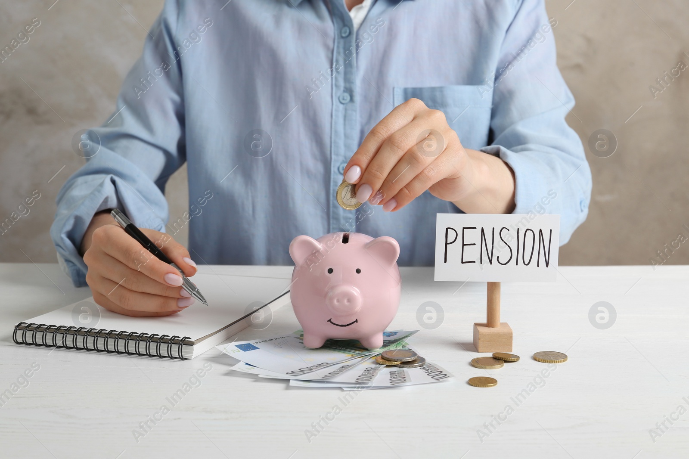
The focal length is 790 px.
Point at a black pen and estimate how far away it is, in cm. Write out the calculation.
Location: (155, 252)
Endpoints: (112, 209), (207, 303)
Size in pixels = √((207 - 112)² + (303 - 209)²) = 134 px
Real size ≈ 12.3 cm
Depth = focal length · real size / size in pixels = 790 · 12.3 / 134 = 72.5 cm
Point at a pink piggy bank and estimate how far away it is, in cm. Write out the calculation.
Location: (344, 287)
Endpoints: (343, 232), (347, 338)
Size in pixels = √((347 - 343)² + (338 - 232)²) = 106 px
Real size ≈ 8.3 cm
Depth = focal length · real size / size in pixels = 790 · 8.3 / 106 = 61.9 cm
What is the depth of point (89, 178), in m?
0.899
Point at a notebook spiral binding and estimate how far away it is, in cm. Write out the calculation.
Location: (97, 334)
Endpoints: (13, 331), (181, 346)
Size in pixels = √((181 - 13)² + (346 - 331)²) = 169 px
Real size ≈ 13.7 cm
Depth = focal length · real size / size in pixels = 790 · 13.7 / 169 = 64.0 cm
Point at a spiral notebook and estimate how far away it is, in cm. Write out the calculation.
Location: (167, 329)
Endpoints: (14, 342), (287, 300)
Size in pixels = √((287 - 14)² + (342 - 300)²) = 276 px
Real size ≈ 23.7 cm
Depth = focal length · real size / size in pixels = 790 · 23.7 / 276 = 67.8 cm
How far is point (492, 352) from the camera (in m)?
0.634
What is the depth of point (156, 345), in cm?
62.6
